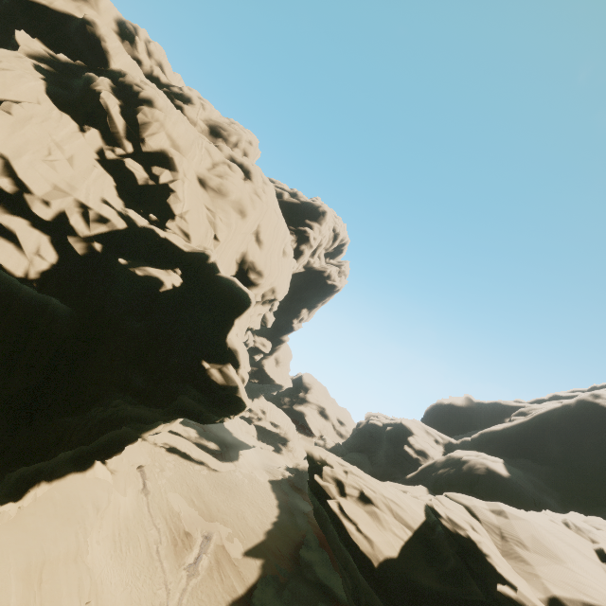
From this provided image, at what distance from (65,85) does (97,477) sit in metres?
32.1

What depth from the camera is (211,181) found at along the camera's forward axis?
22969 mm

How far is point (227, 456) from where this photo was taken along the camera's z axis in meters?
45.9

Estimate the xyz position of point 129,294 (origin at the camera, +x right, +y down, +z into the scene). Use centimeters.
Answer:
(-748, -35, 1304)

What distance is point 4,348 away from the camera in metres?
12.1

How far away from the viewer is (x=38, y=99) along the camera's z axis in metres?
16.4

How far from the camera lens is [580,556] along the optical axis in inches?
563

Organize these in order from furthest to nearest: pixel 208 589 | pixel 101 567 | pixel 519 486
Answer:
pixel 519 486 → pixel 208 589 → pixel 101 567

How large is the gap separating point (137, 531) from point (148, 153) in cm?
3245

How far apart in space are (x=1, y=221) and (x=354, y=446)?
60263 mm

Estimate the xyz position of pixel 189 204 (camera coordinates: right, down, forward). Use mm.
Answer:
(-7049, -6164, 18875)

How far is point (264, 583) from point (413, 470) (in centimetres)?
2709

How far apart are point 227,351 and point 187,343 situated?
6.16ft

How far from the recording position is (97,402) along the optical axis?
13.9 m

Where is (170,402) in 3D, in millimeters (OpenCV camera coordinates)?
(-6382, 4827, 14641)

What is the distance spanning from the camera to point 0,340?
12273mm

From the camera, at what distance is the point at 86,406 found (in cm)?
1363

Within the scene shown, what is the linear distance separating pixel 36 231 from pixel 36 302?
11.3ft

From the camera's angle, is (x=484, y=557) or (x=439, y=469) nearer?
(x=484, y=557)

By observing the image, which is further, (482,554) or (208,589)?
(208,589)

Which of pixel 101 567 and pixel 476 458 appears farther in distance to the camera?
pixel 476 458

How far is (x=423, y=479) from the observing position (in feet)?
134

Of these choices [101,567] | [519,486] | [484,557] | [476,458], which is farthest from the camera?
[476,458]
